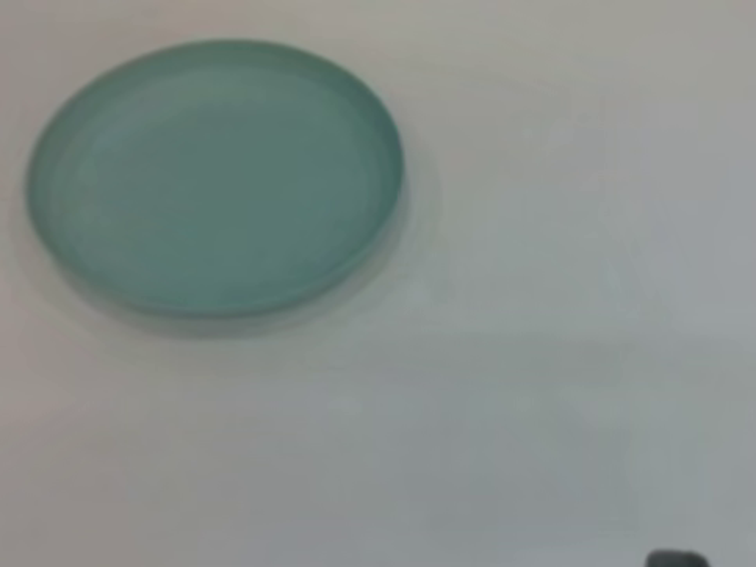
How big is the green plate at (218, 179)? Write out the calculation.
Real size: about 20.4 cm
Edges: (28, 178), (401, 178)
Size in the image = 401 - 28 = 373 px
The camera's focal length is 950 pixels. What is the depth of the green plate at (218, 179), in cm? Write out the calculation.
Depth = focal length * real size / size in the image = 950 * 20.4 / 373 = 52.0 cm
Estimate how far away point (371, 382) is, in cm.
49.0
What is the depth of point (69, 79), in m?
0.583
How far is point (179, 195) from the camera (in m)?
0.539
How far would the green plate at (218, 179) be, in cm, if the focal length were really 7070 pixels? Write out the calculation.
Depth = focal length * real size / size in the image = 7070 * 20.4 / 373 = 386.7 cm
